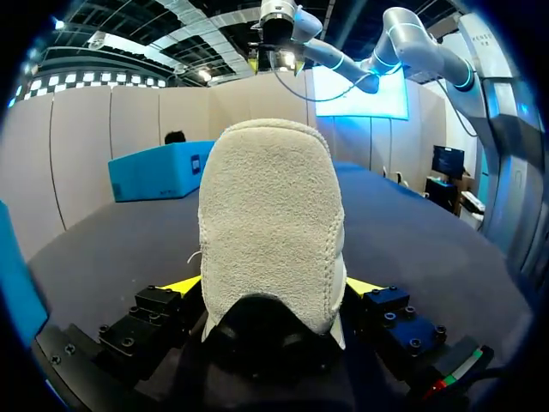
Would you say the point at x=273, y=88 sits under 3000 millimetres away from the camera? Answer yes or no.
yes

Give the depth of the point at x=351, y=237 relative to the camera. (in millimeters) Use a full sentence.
In camera coordinates, the point at x=351, y=237 has a depth of 221 millimetres.

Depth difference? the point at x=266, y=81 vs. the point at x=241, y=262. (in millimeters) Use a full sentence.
The range offset of the point at x=266, y=81 beyond the point at x=241, y=262 is 1939 millimetres.

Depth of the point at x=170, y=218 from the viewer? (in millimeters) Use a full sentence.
The camera depth at the point at x=170, y=218 is 300 millimetres.

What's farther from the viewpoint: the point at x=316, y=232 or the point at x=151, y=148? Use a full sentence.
For the point at x=316, y=232 versus the point at x=151, y=148, the deeper object is the point at x=151, y=148.

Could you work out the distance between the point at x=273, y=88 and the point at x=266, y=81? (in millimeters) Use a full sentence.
The Euclidean distance from the point at x=273, y=88 to the point at x=266, y=81 measures 152 millimetres.

